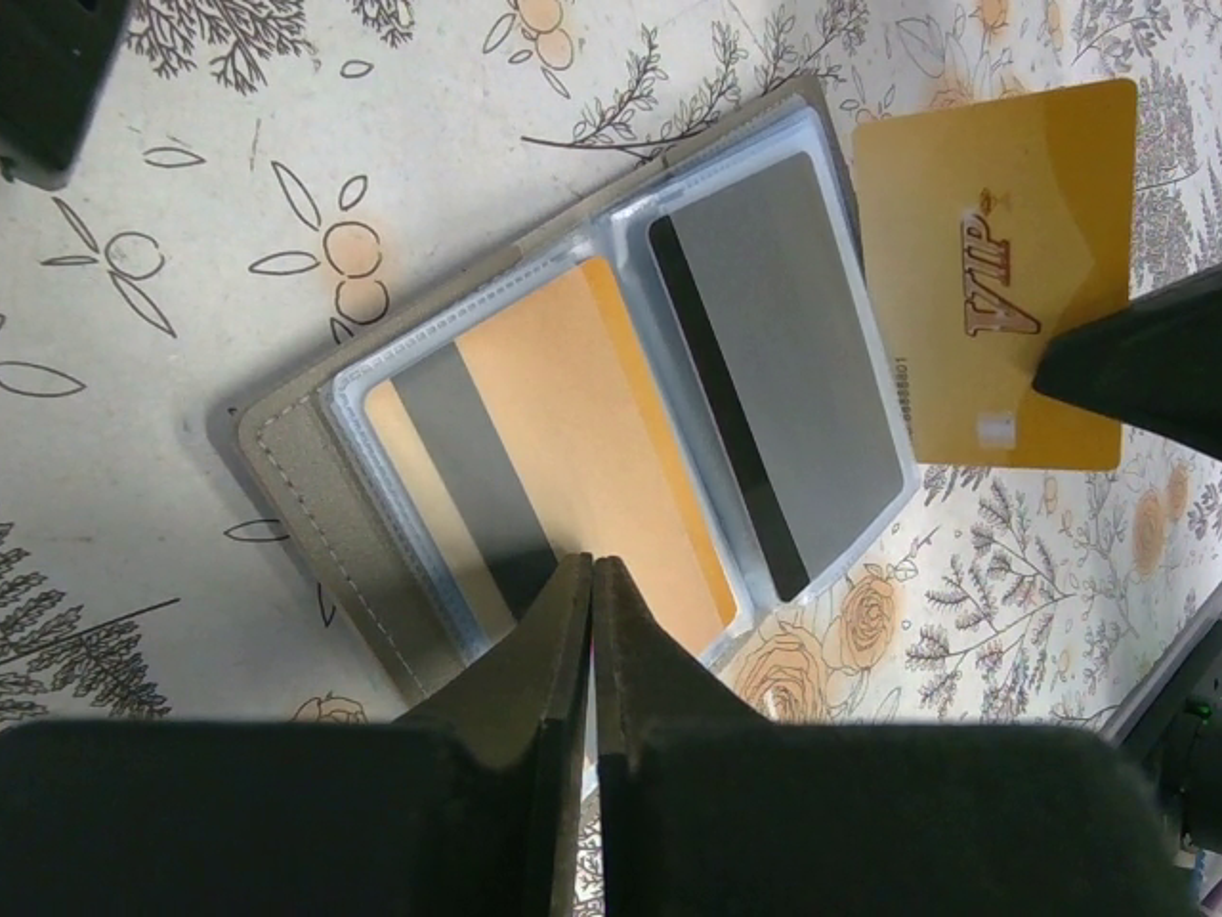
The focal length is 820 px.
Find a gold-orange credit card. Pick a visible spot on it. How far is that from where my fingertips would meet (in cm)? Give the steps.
Where the fingertips would meet: at (593, 570), depth ~ 14.9 cm
Gold-orange credit card: at (997, 180), depth ~ 17.1 cm
Ahead = object depth - fingertip depth = 17.1 - 14.9 = 2.2 cm
Right of the fingertips ~ 8.4 cm
Down from the fingertips ~ -7.9 cm
Distance = sqrt(ahead**2 + right**2 + down**2) = sqrt(2.2**2 + 8.4**2 + (-7.9)**2) = 11.7 cm
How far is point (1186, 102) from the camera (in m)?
0.374
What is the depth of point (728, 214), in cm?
16.8
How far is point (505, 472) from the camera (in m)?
0.142
